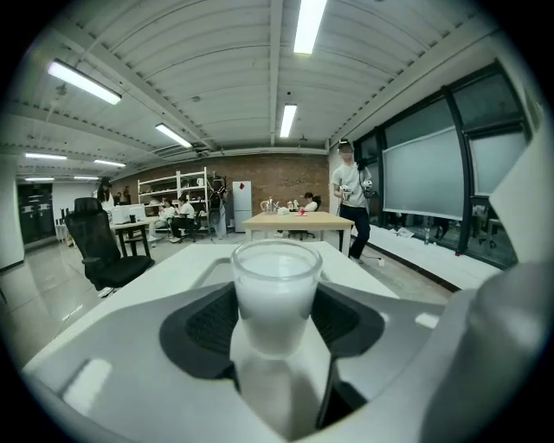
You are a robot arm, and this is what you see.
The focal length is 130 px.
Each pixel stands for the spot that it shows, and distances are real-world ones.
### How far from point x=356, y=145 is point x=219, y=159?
Roughly 3.89 m.

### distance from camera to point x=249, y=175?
Roughly 3.76 m.

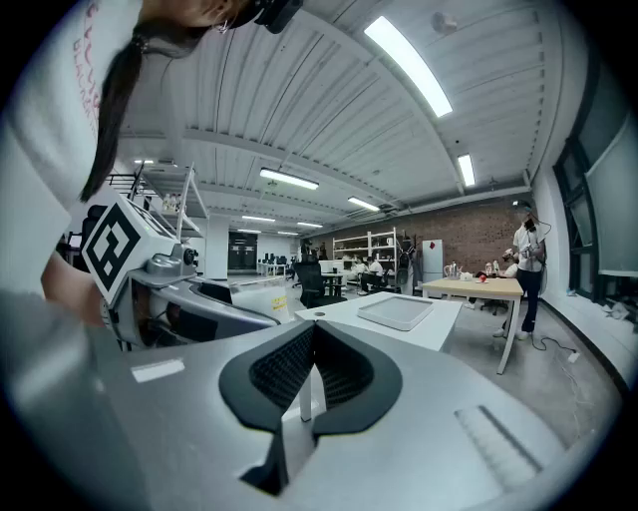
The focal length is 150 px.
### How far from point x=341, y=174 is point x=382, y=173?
Roughly 0.83 m.

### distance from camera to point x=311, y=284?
Roughly 2.06 m.

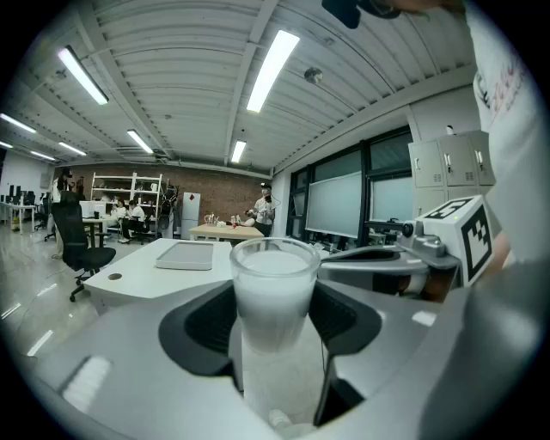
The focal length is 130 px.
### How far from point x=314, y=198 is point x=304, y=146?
Roughly 1.26 m.

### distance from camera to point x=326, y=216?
Roughly 2.71 m.

